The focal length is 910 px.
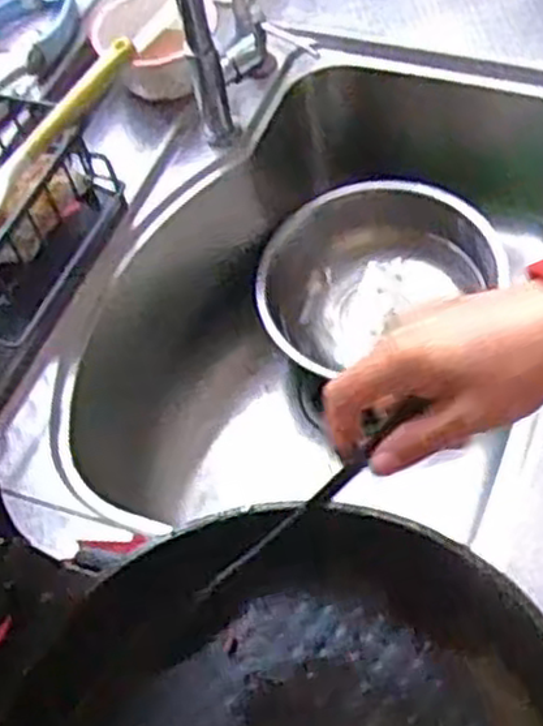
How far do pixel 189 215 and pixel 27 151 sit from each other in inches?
6.34

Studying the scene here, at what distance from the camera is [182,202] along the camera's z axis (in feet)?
2.705

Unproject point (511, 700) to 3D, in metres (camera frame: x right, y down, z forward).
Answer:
(0.133, 0.188, 0.484)

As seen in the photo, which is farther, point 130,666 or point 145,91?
point 145,91

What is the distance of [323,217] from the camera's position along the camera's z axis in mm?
926

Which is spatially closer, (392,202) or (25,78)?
(25,78)

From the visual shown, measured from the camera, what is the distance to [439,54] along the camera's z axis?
2.962ft

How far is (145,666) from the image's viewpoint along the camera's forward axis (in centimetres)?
50.3

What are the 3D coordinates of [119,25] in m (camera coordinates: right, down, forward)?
(-0.134, -0.302, 0.861)

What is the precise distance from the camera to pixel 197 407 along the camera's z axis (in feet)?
2.996

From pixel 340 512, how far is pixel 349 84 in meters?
0.541

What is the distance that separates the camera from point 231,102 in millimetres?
853

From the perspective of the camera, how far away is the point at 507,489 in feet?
2.018

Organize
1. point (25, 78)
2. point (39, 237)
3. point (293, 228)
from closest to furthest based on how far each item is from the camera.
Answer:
point (39, 237) → point (25, 78) → point (293, 228)

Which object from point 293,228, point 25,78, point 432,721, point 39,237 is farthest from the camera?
point 293,228

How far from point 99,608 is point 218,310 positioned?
1.473ft

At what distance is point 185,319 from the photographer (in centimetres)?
88.1

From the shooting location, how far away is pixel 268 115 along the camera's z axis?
885mm

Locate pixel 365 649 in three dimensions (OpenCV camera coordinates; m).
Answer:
(0.054, 0.165, 0.508)

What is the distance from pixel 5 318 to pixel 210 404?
0.265 meters

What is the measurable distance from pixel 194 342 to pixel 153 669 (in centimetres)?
44.0

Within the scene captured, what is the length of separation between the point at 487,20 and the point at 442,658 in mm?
650

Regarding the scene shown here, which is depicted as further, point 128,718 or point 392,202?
point 392,202
